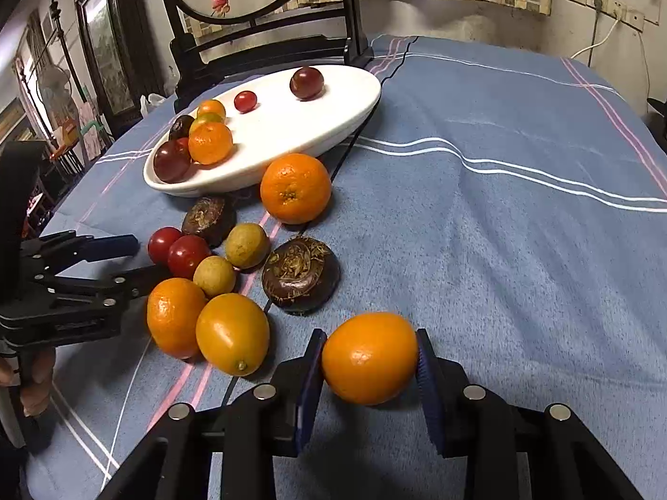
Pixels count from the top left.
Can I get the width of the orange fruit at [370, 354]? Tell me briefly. 3.4 centimetres wide.
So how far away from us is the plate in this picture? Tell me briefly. 27.1 centimetres from the camera.
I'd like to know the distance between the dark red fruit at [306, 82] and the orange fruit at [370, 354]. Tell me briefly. I get 30.9 centimetres.
